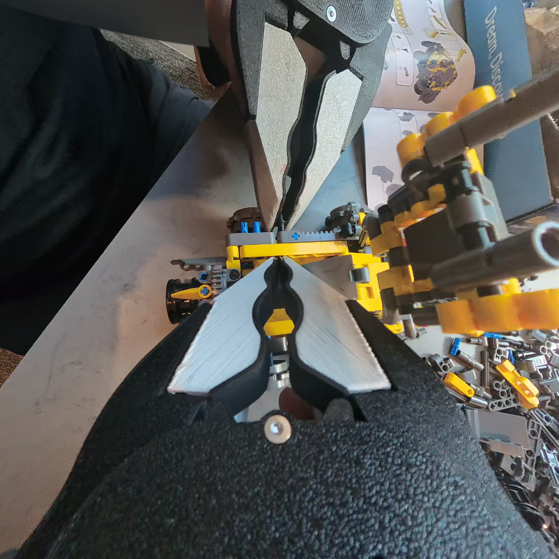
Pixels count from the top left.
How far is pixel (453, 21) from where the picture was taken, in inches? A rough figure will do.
11 in
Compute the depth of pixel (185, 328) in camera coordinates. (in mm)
82 mm
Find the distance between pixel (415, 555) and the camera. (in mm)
37 mm
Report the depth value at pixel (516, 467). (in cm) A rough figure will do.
19 cm
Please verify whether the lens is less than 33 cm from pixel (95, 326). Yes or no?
Yes
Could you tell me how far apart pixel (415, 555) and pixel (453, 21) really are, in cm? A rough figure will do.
47 cm
